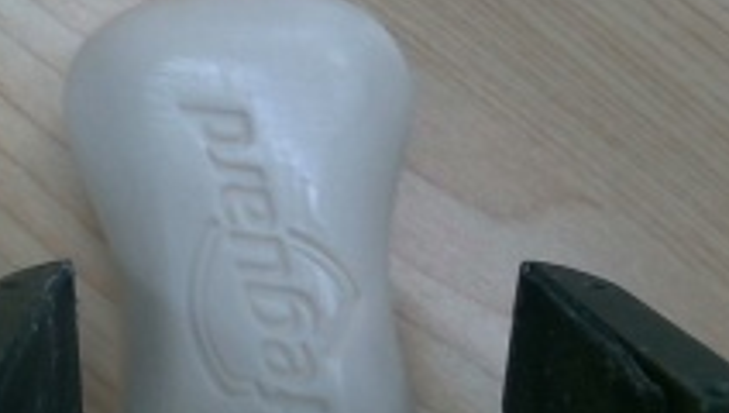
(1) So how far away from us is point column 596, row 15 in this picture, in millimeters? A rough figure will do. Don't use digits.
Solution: one hundred forty-four millimetres
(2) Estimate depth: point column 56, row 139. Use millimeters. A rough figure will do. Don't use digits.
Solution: one hundred twenty-two millimetres
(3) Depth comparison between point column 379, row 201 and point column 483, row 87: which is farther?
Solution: point column 483, row 87
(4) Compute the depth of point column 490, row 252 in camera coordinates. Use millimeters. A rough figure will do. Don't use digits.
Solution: one hundred thirty-four millimetres
